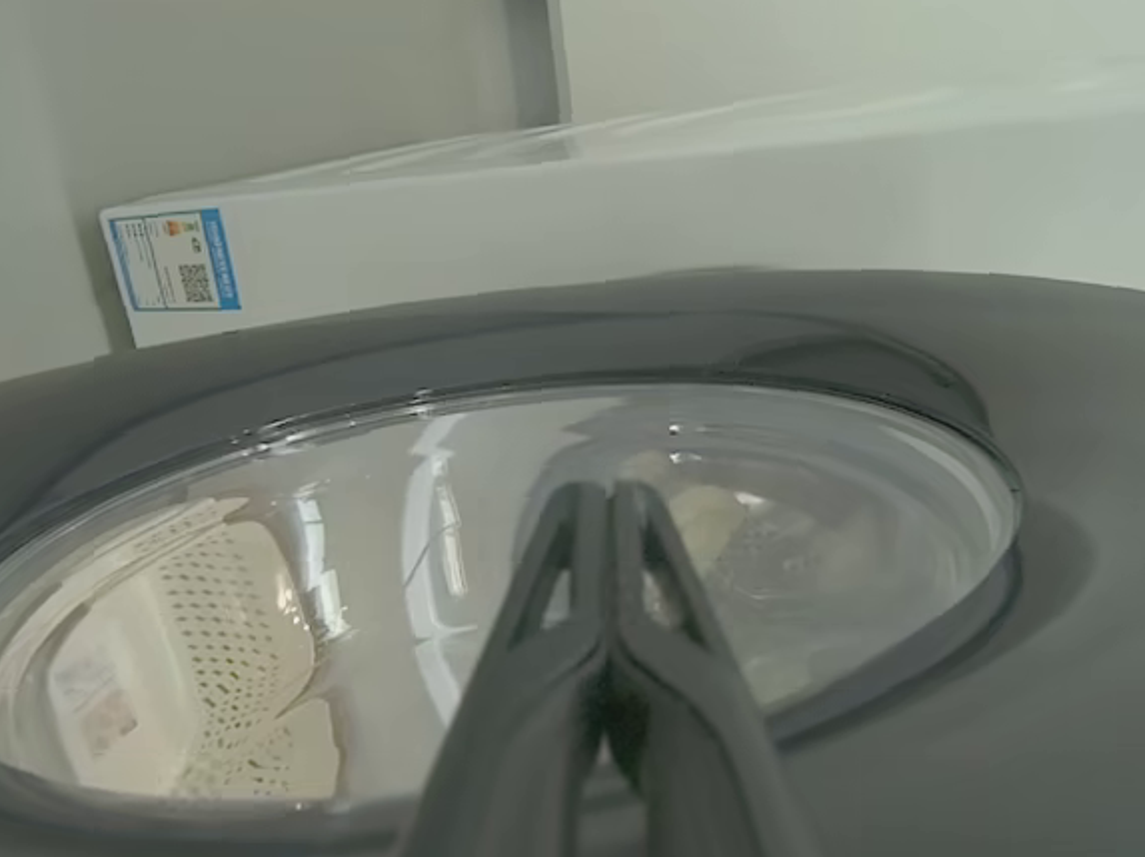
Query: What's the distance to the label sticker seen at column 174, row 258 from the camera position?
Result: Approx. 66.2 cm
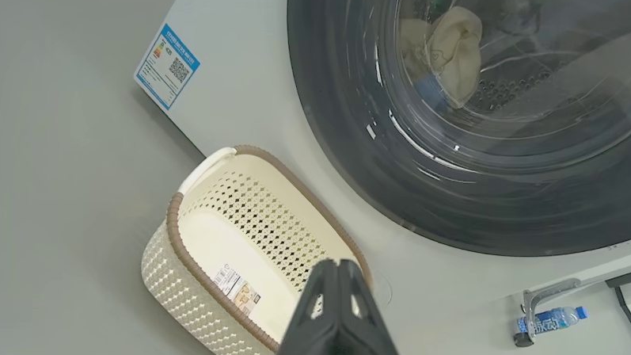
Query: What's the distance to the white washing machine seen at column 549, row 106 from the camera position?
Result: Approx. 44.4 cm
